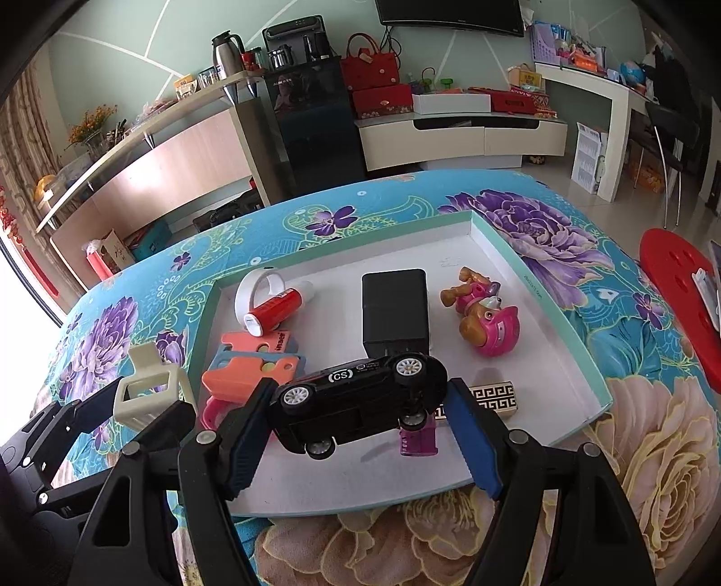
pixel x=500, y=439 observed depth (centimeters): 6.9
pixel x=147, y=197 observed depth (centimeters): 113.9
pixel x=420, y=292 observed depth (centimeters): 16.4
